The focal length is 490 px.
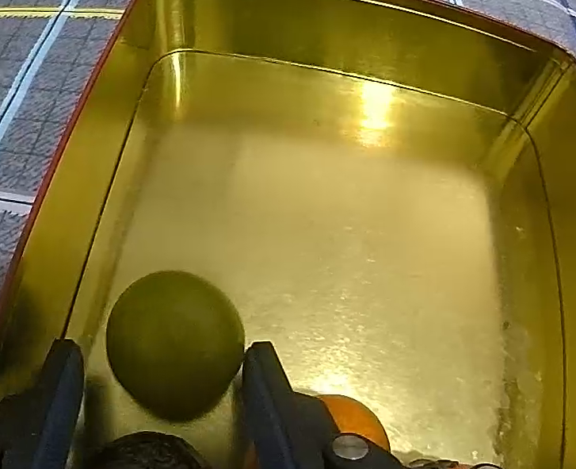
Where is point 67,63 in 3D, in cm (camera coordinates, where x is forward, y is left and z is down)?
(18.7, 9.3, -7.6)

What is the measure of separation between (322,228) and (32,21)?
17.1 cm

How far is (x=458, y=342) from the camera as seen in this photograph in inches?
6.16

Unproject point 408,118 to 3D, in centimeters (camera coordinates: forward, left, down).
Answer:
(19.6, -5.2, -4.7)

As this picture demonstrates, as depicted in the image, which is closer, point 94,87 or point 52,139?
point 94,87

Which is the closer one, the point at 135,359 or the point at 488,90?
the point at 135,359

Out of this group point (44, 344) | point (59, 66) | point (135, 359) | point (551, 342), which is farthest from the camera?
point (59, 66)

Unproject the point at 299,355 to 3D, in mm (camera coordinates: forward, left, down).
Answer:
(146, -5, 36)

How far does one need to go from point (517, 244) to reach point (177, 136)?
0.139m

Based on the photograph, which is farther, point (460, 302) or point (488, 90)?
point (488, 90)

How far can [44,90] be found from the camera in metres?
0.178

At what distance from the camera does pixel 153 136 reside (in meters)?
0.171

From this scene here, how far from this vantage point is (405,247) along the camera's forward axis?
169mm

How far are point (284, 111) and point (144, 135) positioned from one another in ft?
0.181

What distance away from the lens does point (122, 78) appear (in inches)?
5.65

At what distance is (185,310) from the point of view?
0.319 feet

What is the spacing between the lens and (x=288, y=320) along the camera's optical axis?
5.90 inches

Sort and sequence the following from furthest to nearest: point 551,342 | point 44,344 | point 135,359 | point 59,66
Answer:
point 59,66
point 551,342
point 44,344
point 135,359

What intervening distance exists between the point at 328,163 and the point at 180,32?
7.8 cm

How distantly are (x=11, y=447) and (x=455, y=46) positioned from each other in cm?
19.5

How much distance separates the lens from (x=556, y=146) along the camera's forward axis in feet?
0.601

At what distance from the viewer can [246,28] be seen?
18.1 cm

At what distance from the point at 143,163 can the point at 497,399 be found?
15.0cm
